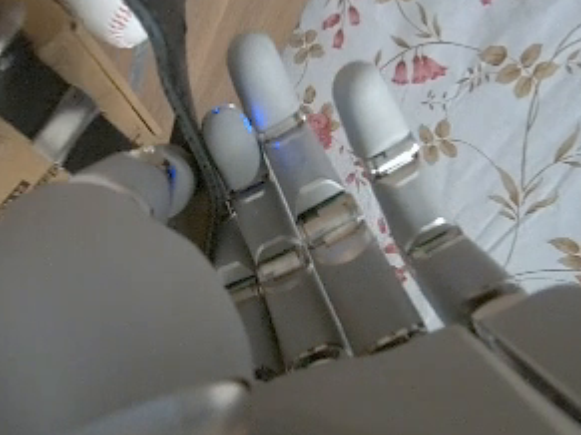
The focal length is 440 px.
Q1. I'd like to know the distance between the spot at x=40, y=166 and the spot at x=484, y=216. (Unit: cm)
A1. The distance is about 48.9 cm.

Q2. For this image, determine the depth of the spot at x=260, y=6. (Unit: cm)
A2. I'd estimate 50.4 cm.

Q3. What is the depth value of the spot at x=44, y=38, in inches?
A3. It's about 8.9 in away.

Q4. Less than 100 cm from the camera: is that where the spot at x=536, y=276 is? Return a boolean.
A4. True

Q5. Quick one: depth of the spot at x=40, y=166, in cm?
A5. It's roughly 27.5 cm from the lens.

